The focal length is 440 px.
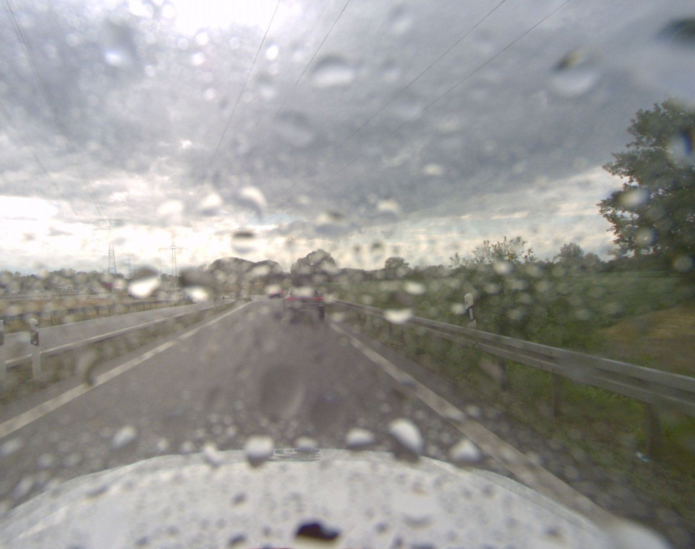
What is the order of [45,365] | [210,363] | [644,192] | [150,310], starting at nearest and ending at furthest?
[45,365], [210,363], [150,310], [644,192]

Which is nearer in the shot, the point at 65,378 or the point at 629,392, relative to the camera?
the point at 629,392

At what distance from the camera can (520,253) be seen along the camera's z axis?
13.8m

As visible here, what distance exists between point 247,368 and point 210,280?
24834mm

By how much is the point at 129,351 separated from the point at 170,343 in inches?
45.9

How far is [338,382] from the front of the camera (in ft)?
22.5

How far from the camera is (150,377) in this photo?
22.7 ft

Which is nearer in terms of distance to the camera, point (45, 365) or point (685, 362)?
point (45, 365)

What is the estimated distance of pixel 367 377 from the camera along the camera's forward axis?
23.6 ft

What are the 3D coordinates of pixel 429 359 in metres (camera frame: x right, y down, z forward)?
(1.55, 1.70, 9.22)

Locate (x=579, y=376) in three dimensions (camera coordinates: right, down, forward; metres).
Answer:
(2.38, 1.07, 5.07)

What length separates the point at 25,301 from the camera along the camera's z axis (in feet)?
22.0

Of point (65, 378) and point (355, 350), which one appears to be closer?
point (65, 378)

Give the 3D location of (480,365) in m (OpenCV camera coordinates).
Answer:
(2.11, 1.50, 7.68)

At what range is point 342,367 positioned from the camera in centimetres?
814

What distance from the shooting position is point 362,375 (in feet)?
24.2

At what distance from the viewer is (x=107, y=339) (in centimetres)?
1235

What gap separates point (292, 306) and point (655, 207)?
4868cm

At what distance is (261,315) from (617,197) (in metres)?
53.9

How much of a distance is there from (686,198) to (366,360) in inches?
1959

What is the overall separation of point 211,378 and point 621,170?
207 feet

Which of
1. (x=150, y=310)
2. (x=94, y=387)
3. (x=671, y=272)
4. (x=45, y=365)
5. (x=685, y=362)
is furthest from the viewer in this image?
(x=671, y=272)

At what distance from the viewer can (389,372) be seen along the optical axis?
25.4 ft
